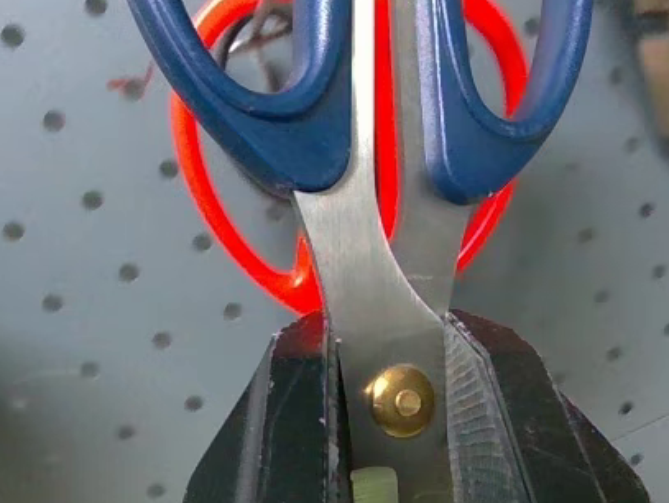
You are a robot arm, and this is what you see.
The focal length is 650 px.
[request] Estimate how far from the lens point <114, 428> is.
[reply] ~0.244 m.
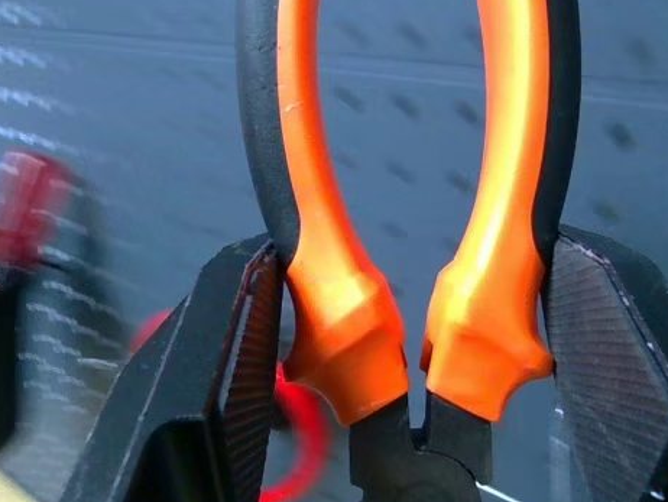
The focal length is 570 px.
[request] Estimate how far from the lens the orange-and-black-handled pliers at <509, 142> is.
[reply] ~0.082 m.
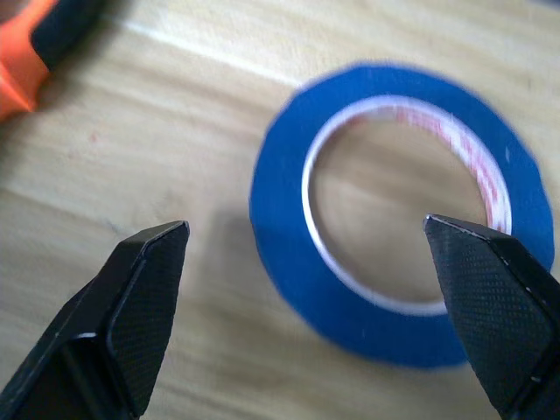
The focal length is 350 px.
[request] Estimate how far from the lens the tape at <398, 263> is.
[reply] ~0.121 m.
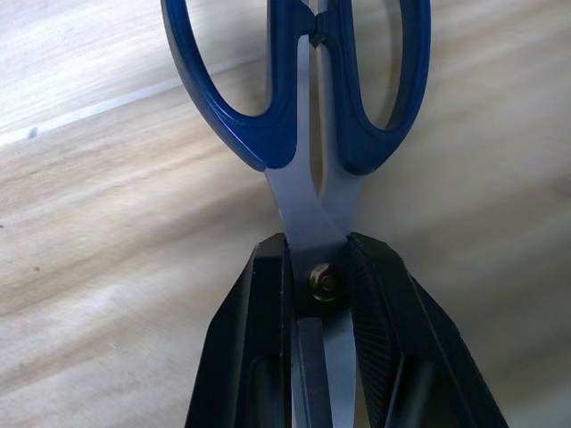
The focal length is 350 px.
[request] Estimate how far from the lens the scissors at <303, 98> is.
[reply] ~0.095 m.
